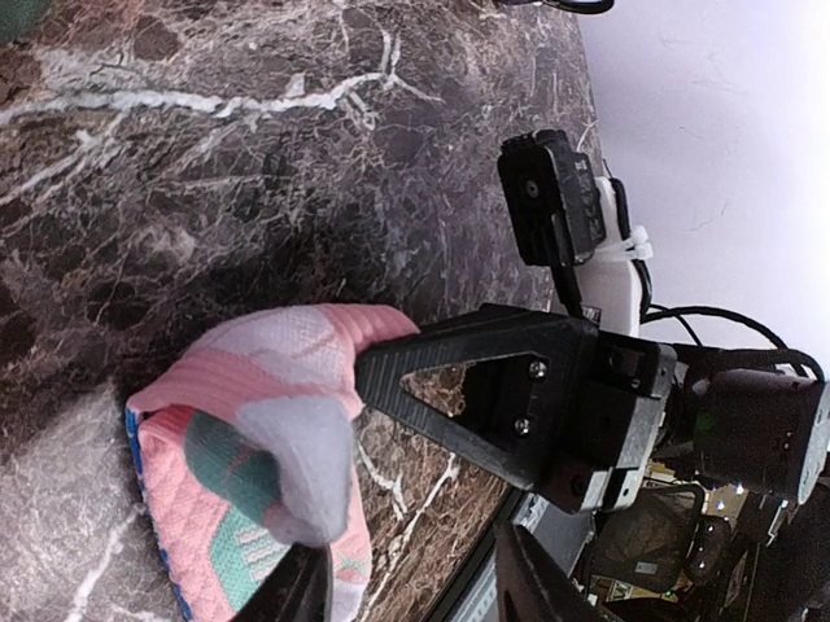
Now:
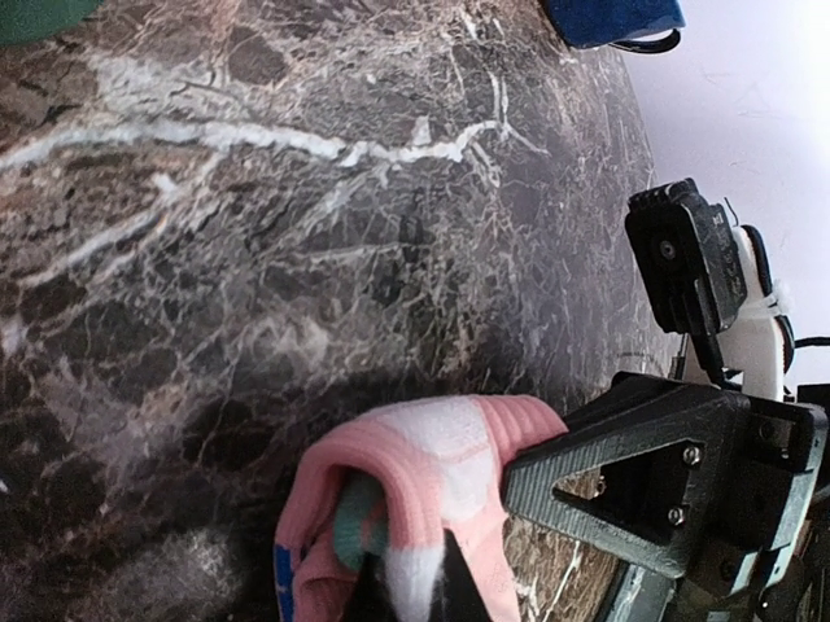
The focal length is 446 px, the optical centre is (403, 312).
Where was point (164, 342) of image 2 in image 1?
[78, 241]
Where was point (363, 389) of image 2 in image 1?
[221, 282]
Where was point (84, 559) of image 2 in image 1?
[18, 384]
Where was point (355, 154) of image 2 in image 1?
[230, 107]
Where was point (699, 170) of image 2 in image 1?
[645, 130]
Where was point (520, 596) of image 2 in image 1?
[382, 488]
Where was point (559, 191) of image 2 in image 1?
[450, 134]
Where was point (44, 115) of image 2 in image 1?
[6, 95]
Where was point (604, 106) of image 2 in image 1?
[534, 59]
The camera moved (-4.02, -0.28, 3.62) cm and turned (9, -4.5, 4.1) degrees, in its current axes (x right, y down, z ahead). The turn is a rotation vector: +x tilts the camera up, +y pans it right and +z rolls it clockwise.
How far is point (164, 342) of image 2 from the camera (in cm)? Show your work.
Match in image 1: (78, 241)
Lens distortion: too large to triangulate
Depth by eye: about 7.4 cm
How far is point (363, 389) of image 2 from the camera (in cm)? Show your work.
Match in image 1: (221, 282)
Lens distortion: too large to triangulate
Depth by eye: about 11.0 cm
